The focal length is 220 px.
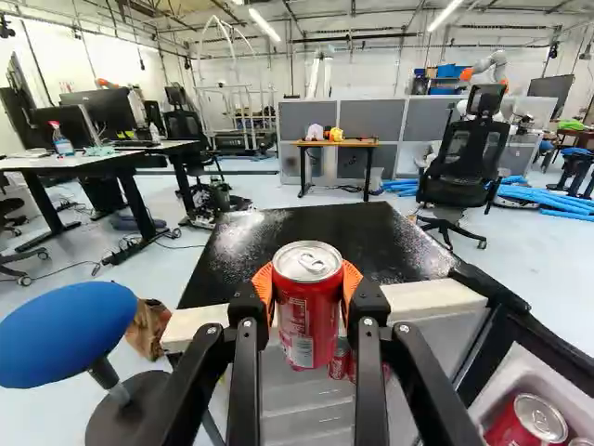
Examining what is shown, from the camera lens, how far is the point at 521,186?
2.880 metres

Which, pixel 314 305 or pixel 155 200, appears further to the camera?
pixel 155 200

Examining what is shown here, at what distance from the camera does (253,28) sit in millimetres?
6092

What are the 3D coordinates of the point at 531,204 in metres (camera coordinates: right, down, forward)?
(2.648, -0.341, 2.568)

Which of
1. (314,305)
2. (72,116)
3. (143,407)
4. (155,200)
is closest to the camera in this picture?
(314,305)

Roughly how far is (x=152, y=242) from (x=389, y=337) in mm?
2407

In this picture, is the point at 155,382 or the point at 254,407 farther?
the point at 155,382

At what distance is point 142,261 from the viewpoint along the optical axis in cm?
178.2

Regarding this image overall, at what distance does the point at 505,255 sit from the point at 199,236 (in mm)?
2670

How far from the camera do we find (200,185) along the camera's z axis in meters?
2.967

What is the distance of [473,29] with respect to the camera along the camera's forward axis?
5.828 meters

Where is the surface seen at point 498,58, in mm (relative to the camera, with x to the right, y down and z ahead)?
(2420, -2215, 2697)

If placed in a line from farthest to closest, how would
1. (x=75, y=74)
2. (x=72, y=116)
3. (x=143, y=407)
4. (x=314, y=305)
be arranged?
(x=75, y=74) → (x=72, y=116) → (x=143, y=407) → (x=314, y=305)

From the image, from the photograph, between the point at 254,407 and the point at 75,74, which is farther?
the point at 75,74

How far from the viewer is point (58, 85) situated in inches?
193.74

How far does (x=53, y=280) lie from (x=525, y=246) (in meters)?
3.828

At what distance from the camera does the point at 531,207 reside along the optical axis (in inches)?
101.53

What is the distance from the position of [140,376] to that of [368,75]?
8.199m

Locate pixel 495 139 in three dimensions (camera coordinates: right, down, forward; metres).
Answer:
(1.273, -0.635, 1.479)

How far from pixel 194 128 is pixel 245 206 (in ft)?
3.234

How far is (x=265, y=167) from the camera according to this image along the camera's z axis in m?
4.660

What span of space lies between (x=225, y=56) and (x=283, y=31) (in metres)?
1.778

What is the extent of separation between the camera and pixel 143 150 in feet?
5.497
